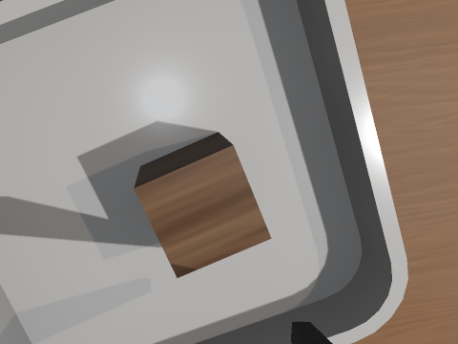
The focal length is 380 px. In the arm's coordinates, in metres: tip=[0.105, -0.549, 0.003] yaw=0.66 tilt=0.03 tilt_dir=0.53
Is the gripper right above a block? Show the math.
Block: at (200, 204)
Spot straight below the gripper: (146, 253)
Offset right in the picture ≈ 0.017 m
Offset up in the picture ≈ 0.026 m
Picture right, in the arm's axes = (cos(yaw), sin(yaw)) = (cos(0.66), sin(0.66)) = (0.790, 0.613)
Picture up, in the arm's axes = (-sin(yaw), cos(yaw)) = (-0.613, 0.790)
Move = offset right × picture right + offset up × picture up = 0.017 × (0.790, 0.613) + 0.026 × (-0.613, 0.790) = (-0.003, 0.031) m
Target = tip + move = (0.105, -0.549) + (-0.003, 0.031) = (0.102, -0.518) m
Length of the move = √((-0.003)² + 0.031²) = 0.031 m
Lined up (within 0.02 m)? 0.031 ≥ 0.02, so no
